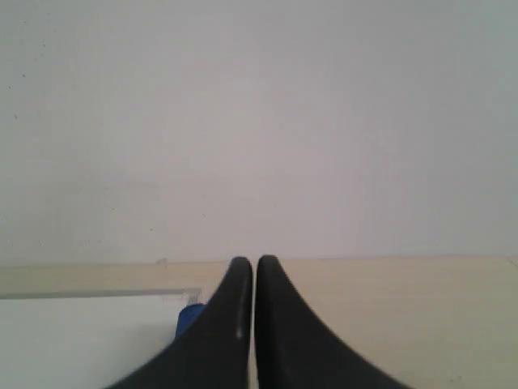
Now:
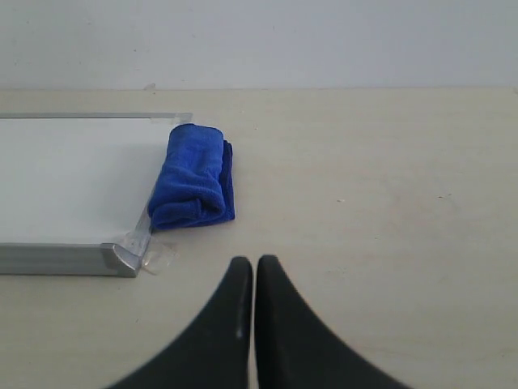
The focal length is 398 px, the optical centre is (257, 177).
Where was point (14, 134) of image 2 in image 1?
[29, 316]
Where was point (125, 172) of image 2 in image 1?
[132, 358]
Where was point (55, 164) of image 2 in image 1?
[64, 349]
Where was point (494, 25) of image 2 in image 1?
[475, 204]
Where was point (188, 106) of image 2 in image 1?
[197, 280]
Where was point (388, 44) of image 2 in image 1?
[381, 221]
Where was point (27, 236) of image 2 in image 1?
out of view
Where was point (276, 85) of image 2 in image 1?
[280, 257]
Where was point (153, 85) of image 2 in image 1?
[165, 259]
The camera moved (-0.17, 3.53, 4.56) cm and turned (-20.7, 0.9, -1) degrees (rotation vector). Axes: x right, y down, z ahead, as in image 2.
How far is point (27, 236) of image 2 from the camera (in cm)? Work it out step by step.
Same point in image 1: out of view, so can't triangulate
Estimated depth: about 38.5 cm
